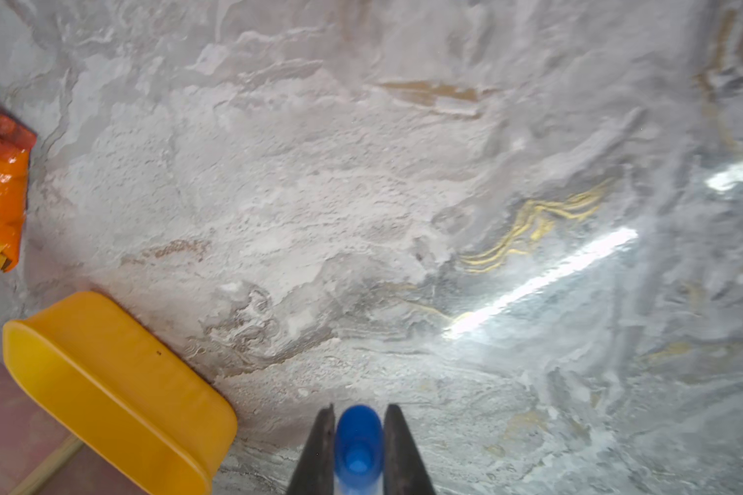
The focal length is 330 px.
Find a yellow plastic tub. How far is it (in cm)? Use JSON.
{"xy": [83, 357], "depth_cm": 29.5}
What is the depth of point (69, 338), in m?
0.299
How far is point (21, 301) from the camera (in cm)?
43.5
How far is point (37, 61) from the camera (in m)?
0.236
